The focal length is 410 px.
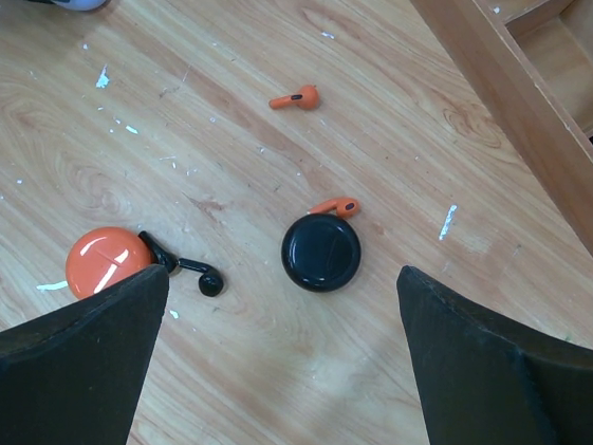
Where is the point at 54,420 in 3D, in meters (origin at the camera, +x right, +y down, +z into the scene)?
(-0.049, 0.040, 0.082)

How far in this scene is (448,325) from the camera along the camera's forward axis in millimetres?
102

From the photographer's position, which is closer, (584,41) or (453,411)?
(453,411)

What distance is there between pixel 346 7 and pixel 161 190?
0.613 ft

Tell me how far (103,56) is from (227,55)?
0.282 ft

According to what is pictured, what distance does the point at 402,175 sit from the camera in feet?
0.913

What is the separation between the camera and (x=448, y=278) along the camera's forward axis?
268 mm

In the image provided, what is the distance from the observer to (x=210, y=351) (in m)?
0.253

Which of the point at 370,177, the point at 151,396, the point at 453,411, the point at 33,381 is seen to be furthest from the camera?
the point at 370,177

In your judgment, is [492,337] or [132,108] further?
[132,108]

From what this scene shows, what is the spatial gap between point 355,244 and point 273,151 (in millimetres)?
84

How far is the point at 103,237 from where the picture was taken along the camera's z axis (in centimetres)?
24.4

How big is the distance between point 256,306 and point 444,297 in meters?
0.165

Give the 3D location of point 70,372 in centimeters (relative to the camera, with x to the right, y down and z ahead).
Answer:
(-4.9, 3.2, 8.8)

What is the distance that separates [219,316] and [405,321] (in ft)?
0.475

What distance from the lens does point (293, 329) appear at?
258mm

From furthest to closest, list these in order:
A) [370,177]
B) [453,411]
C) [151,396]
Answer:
[370,177]
[151,396]
[453,411]

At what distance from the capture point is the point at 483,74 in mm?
275

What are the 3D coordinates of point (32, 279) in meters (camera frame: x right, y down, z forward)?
(-0.165, 0.036, 0.256)

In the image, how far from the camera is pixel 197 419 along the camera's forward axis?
24.6cm

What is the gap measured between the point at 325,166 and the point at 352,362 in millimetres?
128

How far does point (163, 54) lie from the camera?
286mm
